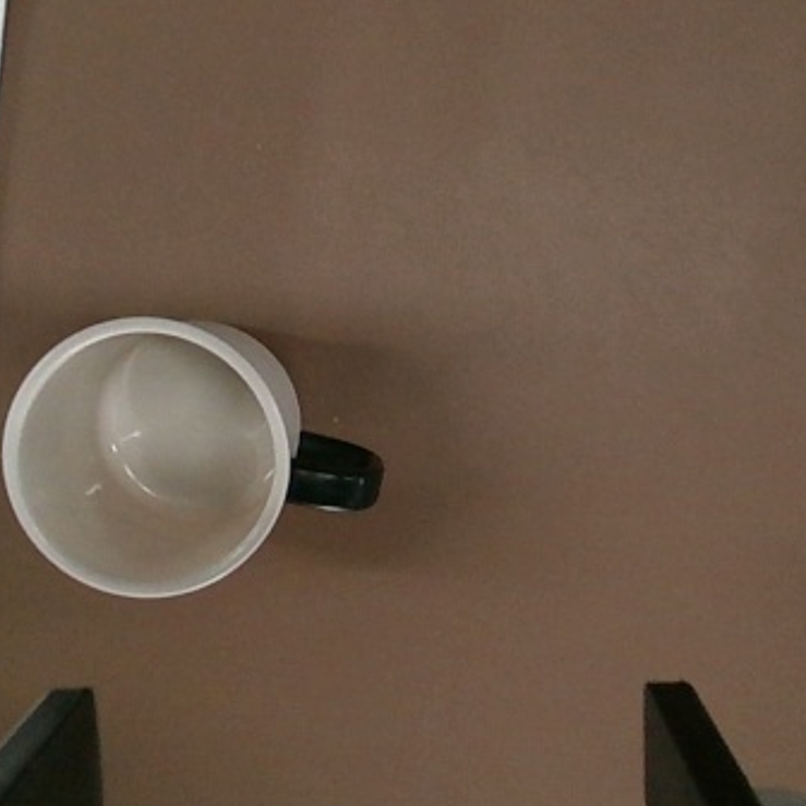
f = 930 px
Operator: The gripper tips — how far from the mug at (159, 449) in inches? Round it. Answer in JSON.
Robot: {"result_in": 10}
